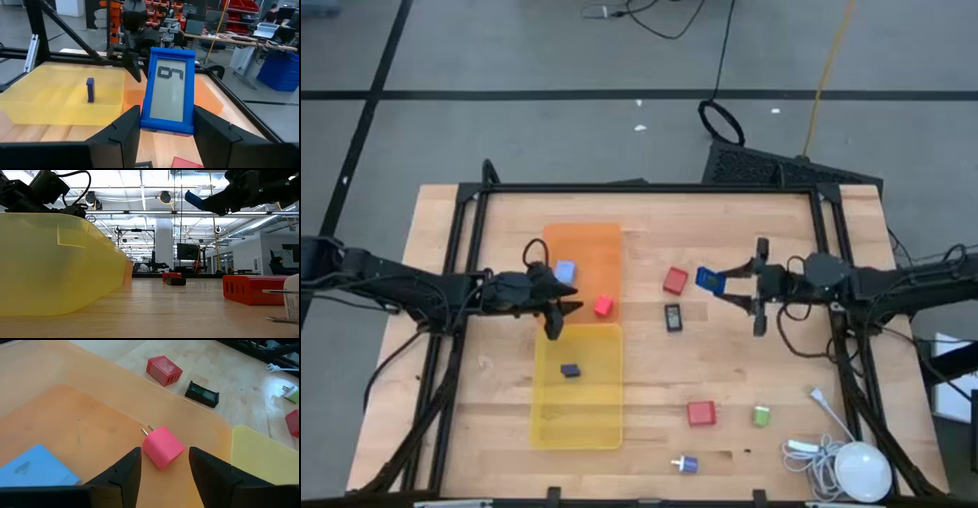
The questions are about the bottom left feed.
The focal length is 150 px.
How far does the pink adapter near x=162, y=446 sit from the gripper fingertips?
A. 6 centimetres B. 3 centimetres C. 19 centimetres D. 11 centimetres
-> A
